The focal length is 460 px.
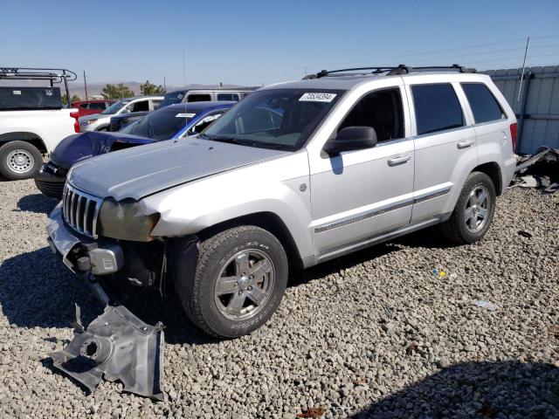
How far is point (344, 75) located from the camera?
5.04 meters

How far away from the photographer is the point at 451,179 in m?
4.66

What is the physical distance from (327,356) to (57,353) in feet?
5.94

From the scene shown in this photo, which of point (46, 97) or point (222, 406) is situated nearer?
point (222, 406)

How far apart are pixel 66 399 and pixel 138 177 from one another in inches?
58.4

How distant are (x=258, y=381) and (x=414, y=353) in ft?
3.68

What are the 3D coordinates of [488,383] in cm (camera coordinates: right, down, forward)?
(131, 109, 291)

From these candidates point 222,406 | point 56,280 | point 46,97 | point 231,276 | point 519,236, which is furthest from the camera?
point 46,97

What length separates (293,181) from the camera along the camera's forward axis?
3.48 metres

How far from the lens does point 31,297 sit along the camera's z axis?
407 centimetres

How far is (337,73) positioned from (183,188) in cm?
293

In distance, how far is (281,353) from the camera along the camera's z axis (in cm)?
326

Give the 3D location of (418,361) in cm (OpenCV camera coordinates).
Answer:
(95, 104, 316)

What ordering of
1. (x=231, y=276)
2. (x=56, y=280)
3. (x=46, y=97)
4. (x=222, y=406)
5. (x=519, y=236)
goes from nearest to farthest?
(x=222, y=406) < (x=231, y=276) < (x=56, y=280) < (x=519, y=236) < (x=46, y=97)

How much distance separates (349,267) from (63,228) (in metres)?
2.65

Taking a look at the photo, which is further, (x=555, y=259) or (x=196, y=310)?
(x=555, y=259)

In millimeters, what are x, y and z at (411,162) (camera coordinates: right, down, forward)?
(1207, -426, 4238)

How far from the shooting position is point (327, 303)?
3965mm

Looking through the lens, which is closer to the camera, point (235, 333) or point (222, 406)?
point (222, 406)

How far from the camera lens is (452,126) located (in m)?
4.71

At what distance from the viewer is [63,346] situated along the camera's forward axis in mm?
3350

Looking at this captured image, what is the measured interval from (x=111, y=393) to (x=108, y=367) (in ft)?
0.59

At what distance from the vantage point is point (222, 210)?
3104 millimetres
